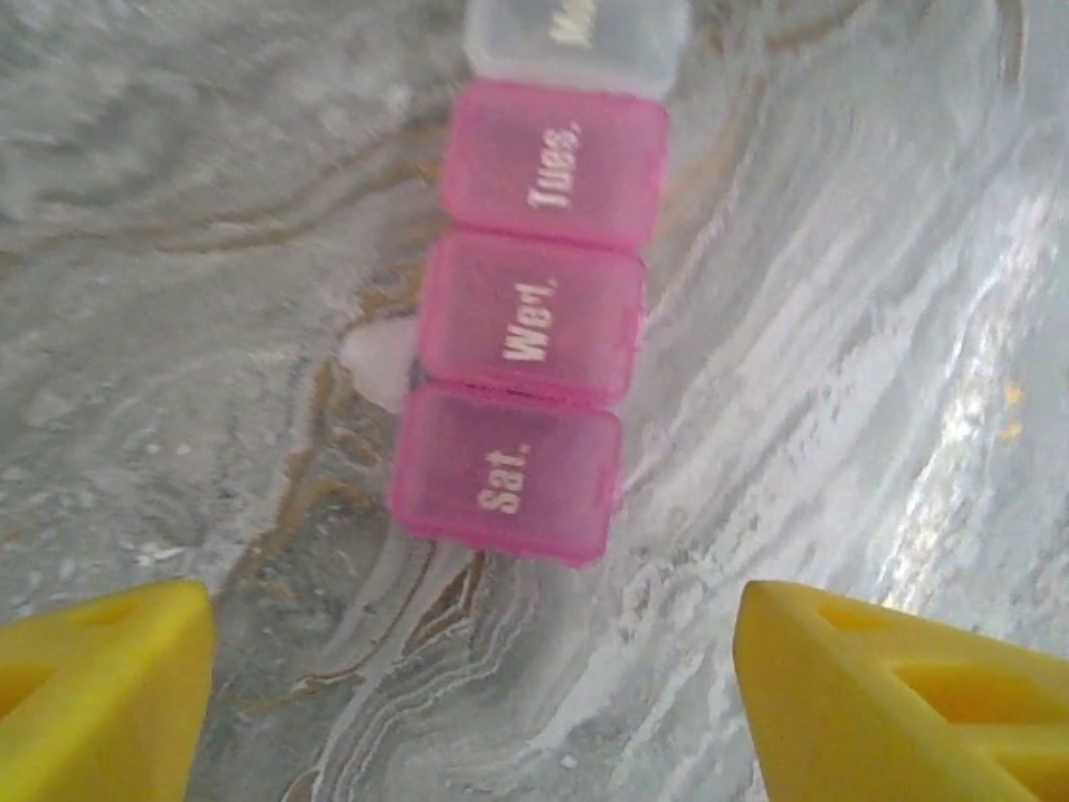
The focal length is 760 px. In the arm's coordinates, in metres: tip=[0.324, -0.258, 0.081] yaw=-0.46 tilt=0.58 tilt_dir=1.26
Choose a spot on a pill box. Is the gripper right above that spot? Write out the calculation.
Pill box: at (531, 343)
Where the gripper would land: (498, 567)
Offset right in the picture ≈ 0.007 m
Offset up in the picture ≈ 0.040 m
Picture right, in the arm's axes = (cos(yaw), sin(yaw)) = (cos(-0.46), sin(-0.46)) = (0.896, -0.444)
Picture up, in the arm's axes = (-sin(yaw), cos(yaw)) = (0.444, 0.896)
Move = offset right × picture right + offset up × picture up = 0.007 × (0.896, -0.444) + 0.040 × (0.444, 0.896) = (0.024, 0.033) m
Goal = tip + move = (0.324, -0.258) + (0.024, 0.033) = (0.348, -0.225) m
Distance to move = √(0.024² + 0.033²) = 0.041 m
Lined up (within 0.02 m)? 0.041 ≥ 0.02, so no
